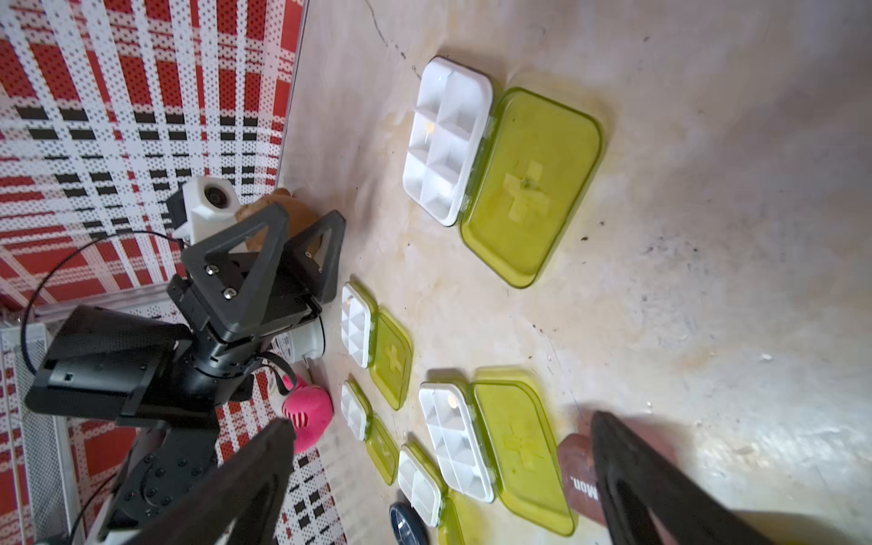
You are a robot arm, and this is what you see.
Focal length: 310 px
After a 10 in push forward along its pointing axis, is the end effector still shy of the green lid at 543,146? Yes or no? No
How far past the fingertips, in the pointing direction, is the white tray at 455,95, in inches? The white tray at 455,95: 6.2 in.
Which way to the green lid at 543,146 from the tool tip, left or right? Confirmed: right.
Sideways adjustment for the white tray at 455,95, in inches? It's 0.4 in right.
